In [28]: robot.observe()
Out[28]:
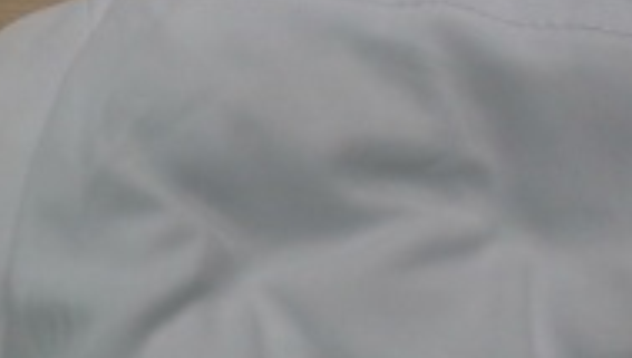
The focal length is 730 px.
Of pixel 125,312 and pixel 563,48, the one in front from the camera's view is pixel 125,312.
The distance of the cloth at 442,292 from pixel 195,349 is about 3.7 centimeters.
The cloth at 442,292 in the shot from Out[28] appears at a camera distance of 10.7 centimeters.
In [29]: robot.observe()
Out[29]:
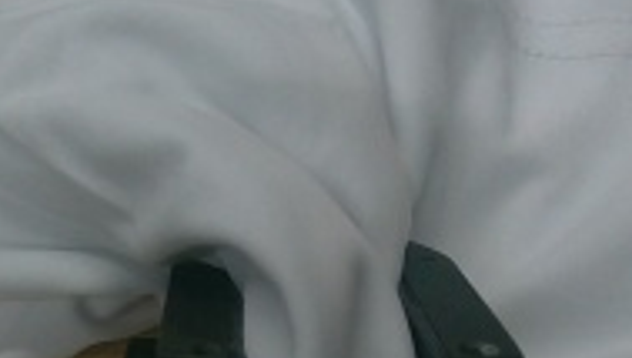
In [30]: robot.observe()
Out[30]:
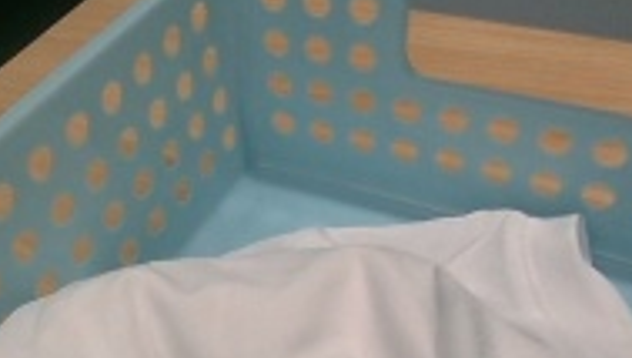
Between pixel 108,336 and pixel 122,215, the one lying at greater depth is pixel 122,215.
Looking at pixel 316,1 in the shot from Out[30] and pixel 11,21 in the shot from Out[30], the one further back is pixel 11,21 in the shot from Out[30].
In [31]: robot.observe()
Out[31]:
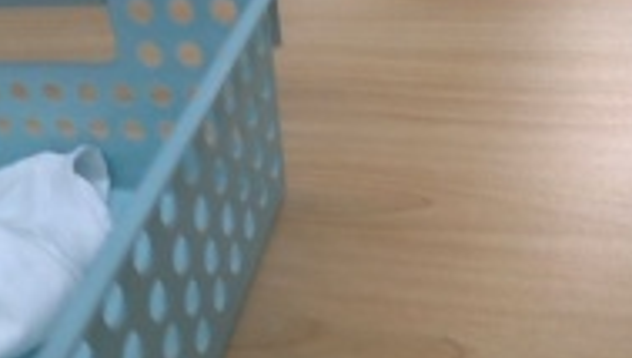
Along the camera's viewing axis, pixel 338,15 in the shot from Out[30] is 22.4 centimeters out.
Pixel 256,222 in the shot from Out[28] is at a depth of 10.9 centimeters.
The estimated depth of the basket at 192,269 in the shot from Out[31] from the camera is 17.4 centimeters.
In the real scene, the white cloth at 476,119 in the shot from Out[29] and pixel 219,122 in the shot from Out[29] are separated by 3.6 centimeters, point to point.
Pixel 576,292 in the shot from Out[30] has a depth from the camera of 20.3 centimeters.
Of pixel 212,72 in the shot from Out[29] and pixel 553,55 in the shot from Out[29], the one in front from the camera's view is pixel 212,72 in the shot from Out[29].
